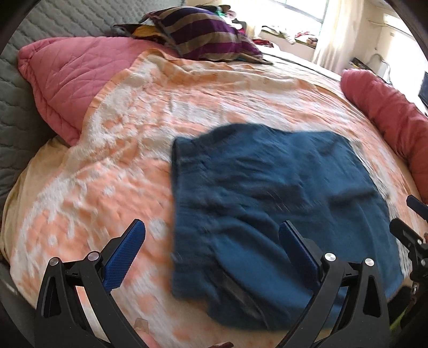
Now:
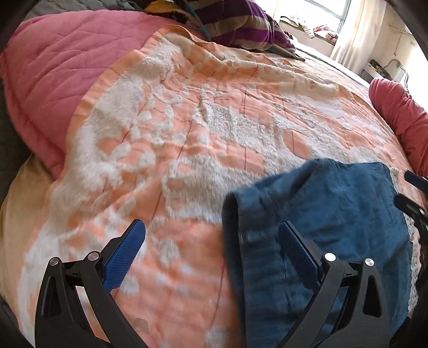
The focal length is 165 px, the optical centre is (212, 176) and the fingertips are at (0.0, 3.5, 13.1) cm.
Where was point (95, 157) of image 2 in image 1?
[101, 130]
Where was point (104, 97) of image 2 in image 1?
[107, 97]
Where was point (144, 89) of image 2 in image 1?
[132, 93]
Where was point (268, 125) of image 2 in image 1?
[215, 110]
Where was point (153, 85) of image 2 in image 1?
[137, 91]
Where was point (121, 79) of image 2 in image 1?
[117, 87]
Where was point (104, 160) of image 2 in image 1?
[106, 132]
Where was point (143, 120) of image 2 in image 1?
[131, 112]
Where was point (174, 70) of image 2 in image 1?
[152, 81]
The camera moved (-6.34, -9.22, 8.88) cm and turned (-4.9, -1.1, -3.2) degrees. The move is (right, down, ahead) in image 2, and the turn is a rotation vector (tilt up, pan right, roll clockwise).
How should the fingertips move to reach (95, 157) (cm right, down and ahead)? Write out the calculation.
In image 1: (101, 130)
Lens distortion: too large to triangulate
Depth by eye ~ 14.1 cm
Right of the camera ~ -12.4 cm
Down from the camera ~ -2.0 cm
Offset = (right, down, depth) - fingertips = (-12.4, -2.0, 14.1) - (0.0, 3.5, 13.1) = (-12.4, -5.5, 1.0) cm
Between the fingers? no
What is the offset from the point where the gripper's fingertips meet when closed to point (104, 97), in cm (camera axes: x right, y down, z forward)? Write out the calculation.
In image 1: (107, 97)
Lens distortion: too large to triangulate
Depth by eye ~ 14.4 cm
Right of the camera ~ -12.4 cm
Down from the camera ~ -9.1 cm
Offset = (right, down, depth) - fingertips = (-12.4, -9.1, 14.4) - (0.0, 3.5, 13.1) = (-12.4, -12.6, 1.3) cm
Between the fingers? no
